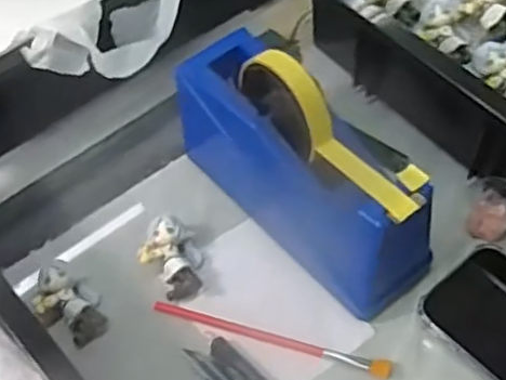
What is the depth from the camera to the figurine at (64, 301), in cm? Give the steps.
Edge pixels: (37, 273), (102, 336)
Real span parallel to the image plane ≈ 6.4 cm
Apparent span = √((102 - 37)² + (336 - 273)²) = 91 px
Focal length ≈ 690 px
Distance = focal length × real span / apparent span = 690 × 6.4 / 91 = 48.5 cm
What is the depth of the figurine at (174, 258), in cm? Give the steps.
Edge pixels: (171, 216), (171, 299)
Real span parallel to the image plane ≈ 6.0 cm
Apparent span = 299 - 216 = 83 px
Distance = focal length × real span / apparent span = 690 × 6.0 / 83 = 49.9 cm
